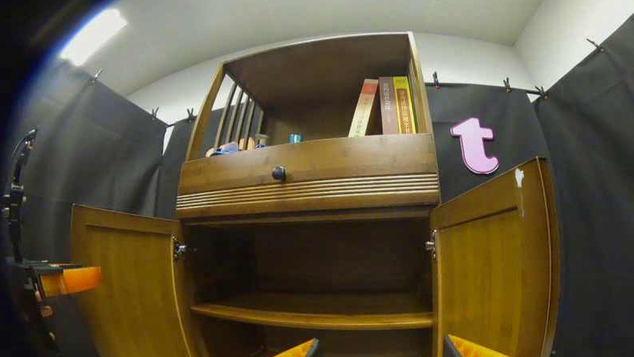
Question: Let me know the depth of the spot at (x=544, y=176). (in centimeters)
Answer: 13.1 centimetres

Question: depth of the cabinet near (x=310, y=176)
(in centimeters)
Answer: 47.7 centimetres

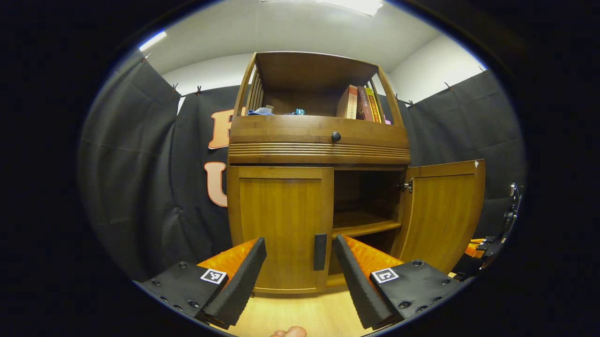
Question: Let me know the depth of the wooden shoe cabinet near (x=318, y=140). (in centimeters)
Answer: 38.3 centimetres

Question: depth of the inner shelf near (x=363, y=227)
(in centimeters)
Answer: 43.1 centimetres

